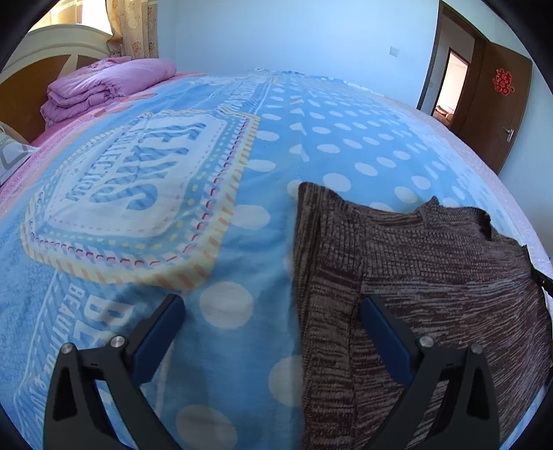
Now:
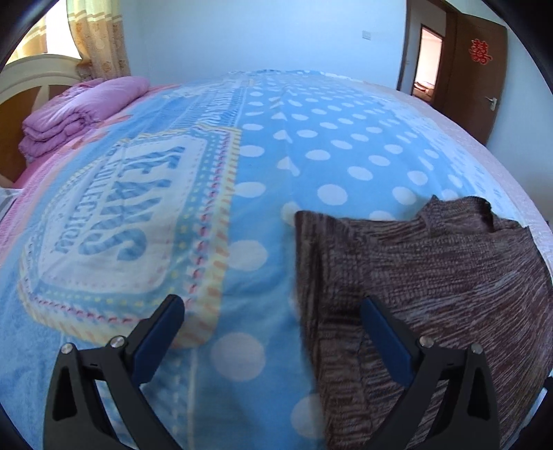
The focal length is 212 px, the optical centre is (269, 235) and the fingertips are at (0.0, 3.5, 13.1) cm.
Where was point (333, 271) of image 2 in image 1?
[330, 229]
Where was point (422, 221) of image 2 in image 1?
[420, 216]
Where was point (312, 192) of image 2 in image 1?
[318, 177]
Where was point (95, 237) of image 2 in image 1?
[108, 189]
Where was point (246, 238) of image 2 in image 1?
[251, 203]
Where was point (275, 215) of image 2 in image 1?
[281, 188]
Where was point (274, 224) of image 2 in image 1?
[279, 195]
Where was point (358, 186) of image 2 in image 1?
[363, 179]
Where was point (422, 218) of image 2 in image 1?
[420, 213]
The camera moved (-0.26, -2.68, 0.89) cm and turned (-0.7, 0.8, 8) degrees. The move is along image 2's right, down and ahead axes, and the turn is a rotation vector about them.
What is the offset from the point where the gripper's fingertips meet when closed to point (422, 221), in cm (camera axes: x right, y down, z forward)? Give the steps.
Match in image 1: (420, 216)
Lens distortion: too large to triangulate
Depth ≈ 15.6 cm
Right of the camera ≈ 14.0 cm
Down from the camera ≈ -1.3 cm
Offset = (right, down, depth) − fingertips = (14.0, -1.3, 15.6) − (0.0, 3.5, 13.1) = (14.0, -4.8, 2.5) cm
Would closing now pinch that exact spot? no
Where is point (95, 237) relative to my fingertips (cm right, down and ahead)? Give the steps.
Match in image 1: (108, 189)
Lens distortion: too large to triangulate
Depth ≈ 15.2 cm
Right of the camera ≈ -16.7 cm
Down from the camera ≈ 0.2 cm
Offset = (right, down, depth) − fingertips = (-16.7, 0.2, 15.2) − (0.0, 3.5, 13.1) = (-16.7, -3.3, 2.1) cm
Would closing now pinch that exact spot? no
